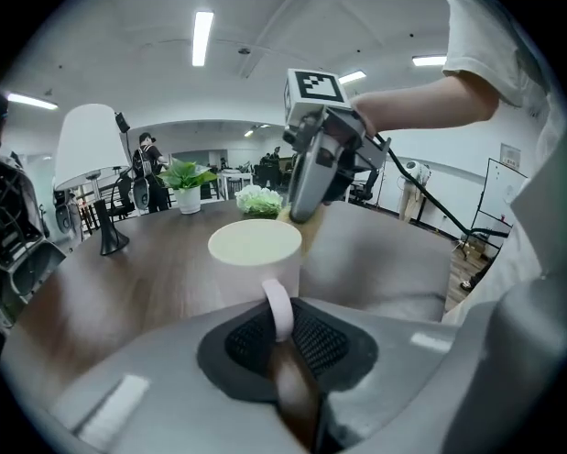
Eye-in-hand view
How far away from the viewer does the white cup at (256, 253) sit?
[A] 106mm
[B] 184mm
[A] 106mm
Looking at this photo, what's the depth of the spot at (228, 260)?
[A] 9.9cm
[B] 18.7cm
[A] 9.9cm
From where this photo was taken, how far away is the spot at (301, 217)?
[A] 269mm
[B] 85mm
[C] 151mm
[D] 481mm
[C] 151mm
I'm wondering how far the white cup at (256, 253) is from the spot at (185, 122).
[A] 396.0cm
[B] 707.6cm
[A] 396.0cm
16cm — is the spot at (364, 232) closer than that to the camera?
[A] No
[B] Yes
[A] No
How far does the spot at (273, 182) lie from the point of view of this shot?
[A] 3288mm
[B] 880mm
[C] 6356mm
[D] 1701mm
[A] 3288mm
